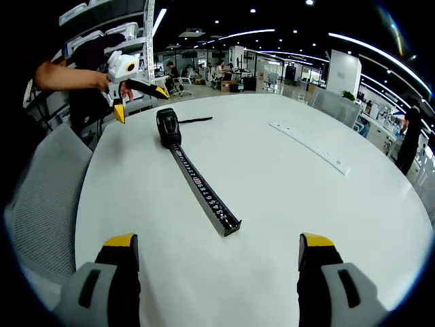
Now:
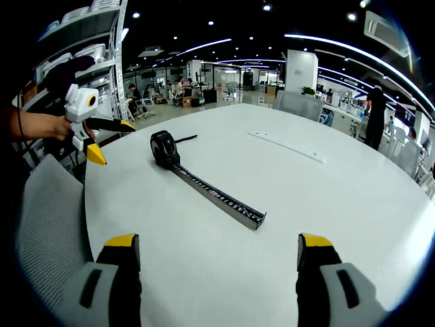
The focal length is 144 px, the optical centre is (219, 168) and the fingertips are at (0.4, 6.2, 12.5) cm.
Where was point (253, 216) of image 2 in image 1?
[226, 219]
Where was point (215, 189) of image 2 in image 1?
[201, 176]
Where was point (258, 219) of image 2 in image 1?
[231, 225]
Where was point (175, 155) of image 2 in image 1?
[177, 134]
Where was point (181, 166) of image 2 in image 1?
[180, 146]
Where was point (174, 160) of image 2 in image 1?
[174, 139]
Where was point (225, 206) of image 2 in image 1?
[201, 200]
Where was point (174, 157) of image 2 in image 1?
[175, 136]
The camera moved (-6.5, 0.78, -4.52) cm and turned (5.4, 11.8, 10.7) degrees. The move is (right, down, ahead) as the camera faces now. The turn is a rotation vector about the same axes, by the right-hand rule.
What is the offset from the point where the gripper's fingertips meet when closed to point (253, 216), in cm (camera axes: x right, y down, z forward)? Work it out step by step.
Same point in image 1: (226, 219)
Lens distortion: small
With the camera's turn undone = (226, 219) rotated by (-5.4, -11.8, -10.7) degrees = (207, 236)
Shift in x = 207 - 253 = -46 px
Pixels from centre = 207 - 219 = -12 px
Depth = (focal length × move right - pixels from centre × move ahead) / shift = (144 × (-6.5) - (-12) × (-4.52)) / (-46) = (-936 - 54.24) / (-46) = -990.24 / (-46) = 21.5 cm
Right of the camera ≈ 5.3 cm
Down from the camera ≈ 7.5 cm
Offset = (right, down, depth) - fingertips = (5.3, 7.5, 21.5) - (0.4, 6.2, 12.5) = (4.9, 1.3, 9.0) cm
Between the fingers? no
